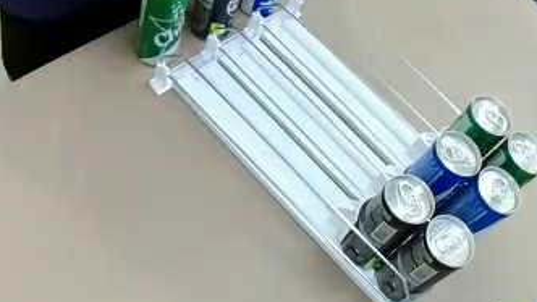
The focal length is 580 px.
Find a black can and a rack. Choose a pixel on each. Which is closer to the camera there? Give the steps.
Black can: pixel (405, 202), depth ~ 53.0 cm
Rack: pixel (301, 120), depth ~ 69.3 cm
Compare the depths: 53.0 < 69.3
Closer: black can
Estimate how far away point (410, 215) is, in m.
0.524
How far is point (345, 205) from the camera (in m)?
0.657
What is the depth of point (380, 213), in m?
0.542
